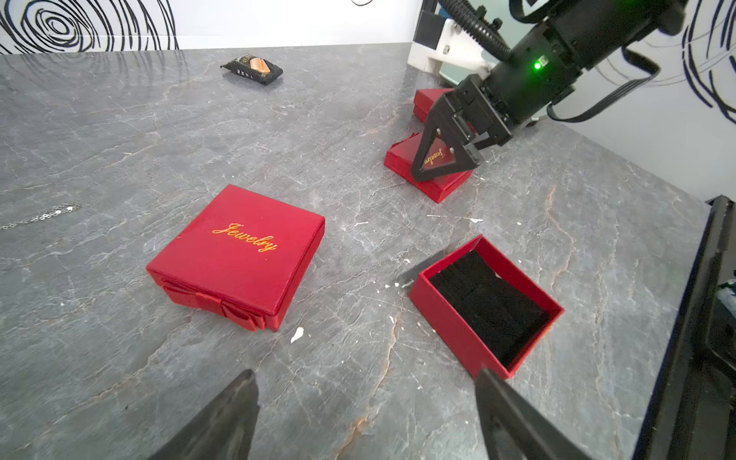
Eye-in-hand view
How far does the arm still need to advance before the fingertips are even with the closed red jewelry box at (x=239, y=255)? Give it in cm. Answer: About 8.6 cm, forward only.
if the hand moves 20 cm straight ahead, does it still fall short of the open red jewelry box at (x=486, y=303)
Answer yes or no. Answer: No.
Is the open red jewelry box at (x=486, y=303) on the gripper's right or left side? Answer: Hmm, right.
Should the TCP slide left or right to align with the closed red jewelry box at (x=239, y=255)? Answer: For the closed red jewelry box at (x=239, y=255), it's left.
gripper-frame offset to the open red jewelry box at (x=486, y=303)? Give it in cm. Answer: The TCP reaches the open red jewelry box at (x=486, y=303) after a tool-frame translation of 9.9 cm right, 5.6 cm down and 10.1 cm forward.
